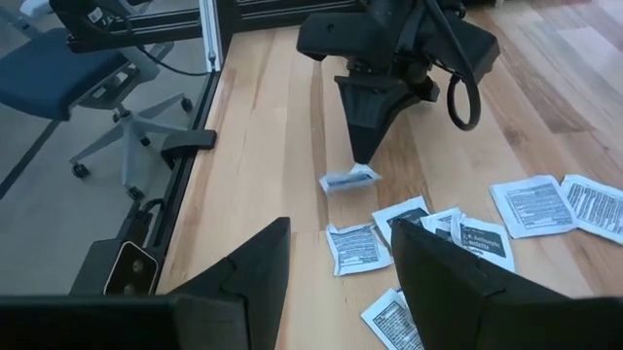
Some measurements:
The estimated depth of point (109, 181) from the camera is 60.5 inches.
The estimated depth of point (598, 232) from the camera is 9.2 inches.
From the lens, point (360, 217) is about 10.7 inches away.
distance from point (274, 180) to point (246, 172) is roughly 1.3 inches
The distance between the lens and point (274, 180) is 12.2 inches.
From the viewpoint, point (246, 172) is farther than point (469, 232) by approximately 3.3 inches.
